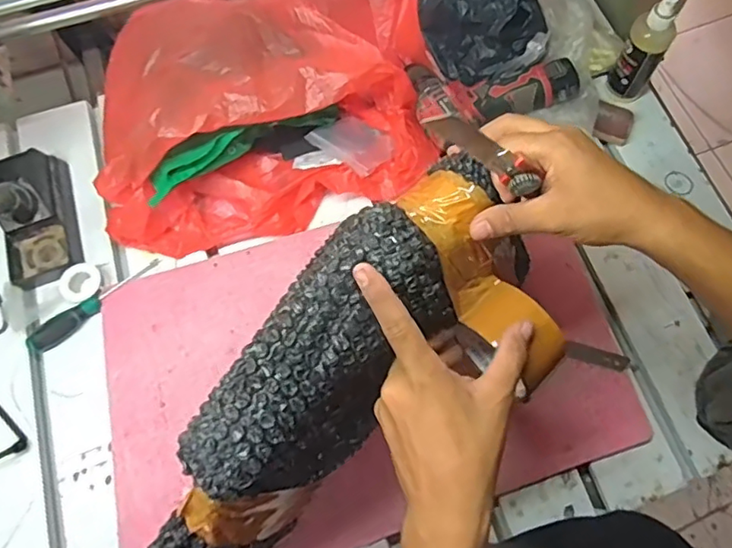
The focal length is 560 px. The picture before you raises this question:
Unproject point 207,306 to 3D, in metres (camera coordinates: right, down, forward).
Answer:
(-0.175, 0.032, 0.671)

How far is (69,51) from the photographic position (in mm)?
848

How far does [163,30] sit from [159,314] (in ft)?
1.03

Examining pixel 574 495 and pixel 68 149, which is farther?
pixel 68 149

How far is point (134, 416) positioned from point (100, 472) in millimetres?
62

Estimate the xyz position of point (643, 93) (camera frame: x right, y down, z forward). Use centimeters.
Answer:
(37.3, -24.2, 68.8)

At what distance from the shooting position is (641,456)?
1.965ft

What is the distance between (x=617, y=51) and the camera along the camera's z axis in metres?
0.67

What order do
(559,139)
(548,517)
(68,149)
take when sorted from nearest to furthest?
1. (559,139)
2. (548,517)
3. (68,149)

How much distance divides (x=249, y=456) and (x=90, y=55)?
712 mm

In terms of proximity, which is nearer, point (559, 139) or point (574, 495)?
point (559, 139)

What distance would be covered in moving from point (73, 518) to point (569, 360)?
0.54 metres

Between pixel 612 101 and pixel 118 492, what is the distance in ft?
2.40

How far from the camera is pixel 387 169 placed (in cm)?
66.3

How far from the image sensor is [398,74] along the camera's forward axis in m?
0.64

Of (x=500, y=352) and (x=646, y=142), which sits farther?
(x=646, y=142)

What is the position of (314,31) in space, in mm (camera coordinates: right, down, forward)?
(-57, -277, 613)

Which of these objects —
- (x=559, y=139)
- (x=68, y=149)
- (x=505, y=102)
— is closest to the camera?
(x=559, y=139)

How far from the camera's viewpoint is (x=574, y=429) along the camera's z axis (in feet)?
1.99

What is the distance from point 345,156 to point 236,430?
14.60 inches

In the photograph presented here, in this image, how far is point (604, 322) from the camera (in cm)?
63.9

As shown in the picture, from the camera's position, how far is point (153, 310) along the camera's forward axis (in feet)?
2.21

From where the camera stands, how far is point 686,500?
4.167 feet
